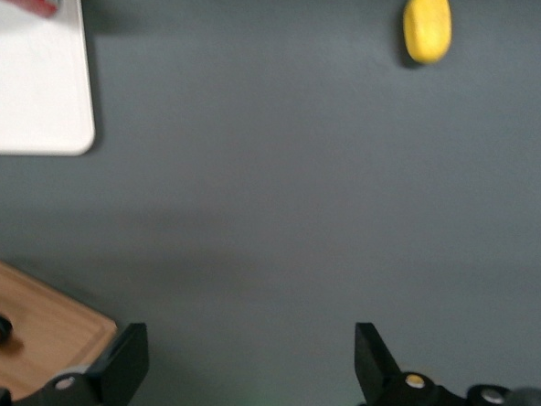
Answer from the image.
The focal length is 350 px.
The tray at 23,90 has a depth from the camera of 47 centimeters.
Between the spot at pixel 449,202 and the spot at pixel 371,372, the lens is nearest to the spot at pixel 371,372.
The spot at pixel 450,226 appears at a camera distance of 52 centimeters.
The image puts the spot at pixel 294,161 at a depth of 50 centimeters.
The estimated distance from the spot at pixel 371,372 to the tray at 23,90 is 56 centimeters.
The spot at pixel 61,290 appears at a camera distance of 55 centimeters.
